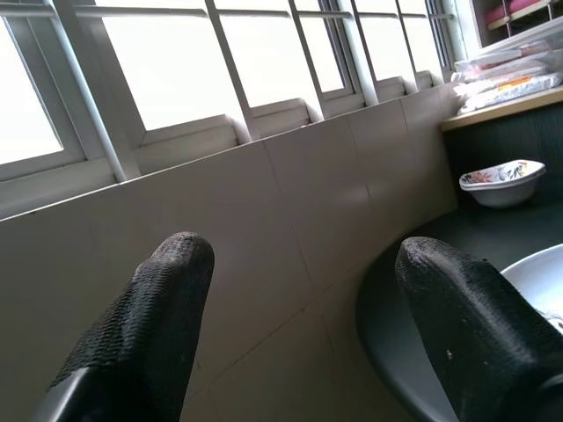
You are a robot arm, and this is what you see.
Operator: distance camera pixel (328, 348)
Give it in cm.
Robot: 51 cm
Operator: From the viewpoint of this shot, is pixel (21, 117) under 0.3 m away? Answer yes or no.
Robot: No
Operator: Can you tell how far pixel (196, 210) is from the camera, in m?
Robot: 0.38 m
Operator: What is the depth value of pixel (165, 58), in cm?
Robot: 47 cm
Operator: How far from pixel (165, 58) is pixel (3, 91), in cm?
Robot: 19 cm
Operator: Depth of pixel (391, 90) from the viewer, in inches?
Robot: 34 in
